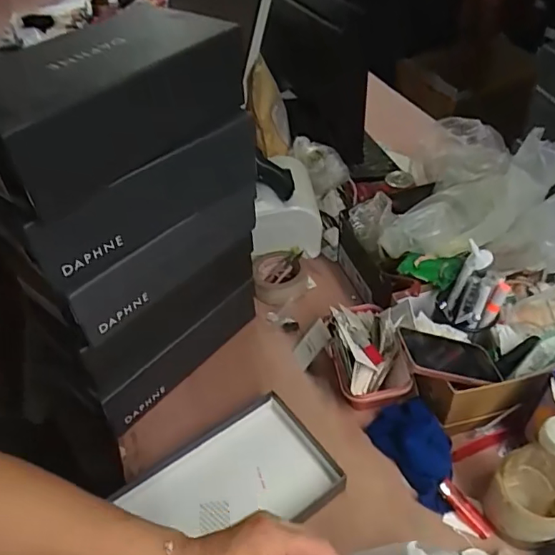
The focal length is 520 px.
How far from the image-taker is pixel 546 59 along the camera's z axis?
1.041 m

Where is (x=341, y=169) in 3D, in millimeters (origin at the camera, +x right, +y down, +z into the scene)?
(134, -226, 1087)

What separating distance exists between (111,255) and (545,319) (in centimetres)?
64.7

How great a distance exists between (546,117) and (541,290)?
373 millimetres

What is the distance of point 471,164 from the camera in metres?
0.870

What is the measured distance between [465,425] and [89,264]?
1.744ft

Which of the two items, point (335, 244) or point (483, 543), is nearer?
point (483, 543)

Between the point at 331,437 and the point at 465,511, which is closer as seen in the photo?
the point at 465,511

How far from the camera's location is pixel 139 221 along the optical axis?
0.590m

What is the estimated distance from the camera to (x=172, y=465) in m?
0.703

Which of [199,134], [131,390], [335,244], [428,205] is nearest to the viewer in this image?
[199,134]

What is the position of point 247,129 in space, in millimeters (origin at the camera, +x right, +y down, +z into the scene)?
(-39, -191, 665)

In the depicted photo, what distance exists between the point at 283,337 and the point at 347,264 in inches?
9.23

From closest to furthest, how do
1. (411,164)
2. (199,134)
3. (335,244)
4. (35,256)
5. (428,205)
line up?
(35,256)
(199,134)
(428,205)
(335,244)
(411,164)

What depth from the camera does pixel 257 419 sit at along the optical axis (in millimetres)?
739

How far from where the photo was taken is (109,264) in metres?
0.572

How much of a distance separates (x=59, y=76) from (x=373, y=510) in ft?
2.022

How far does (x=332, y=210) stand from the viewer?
1120mm

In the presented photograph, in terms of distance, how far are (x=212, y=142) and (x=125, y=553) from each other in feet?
1.397

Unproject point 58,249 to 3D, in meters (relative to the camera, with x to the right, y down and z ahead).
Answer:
(-0.223, -0.029, 0.526)

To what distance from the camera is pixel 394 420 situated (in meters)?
0.688

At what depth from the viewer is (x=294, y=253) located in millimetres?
944

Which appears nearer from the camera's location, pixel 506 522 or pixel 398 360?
pixel 506 522
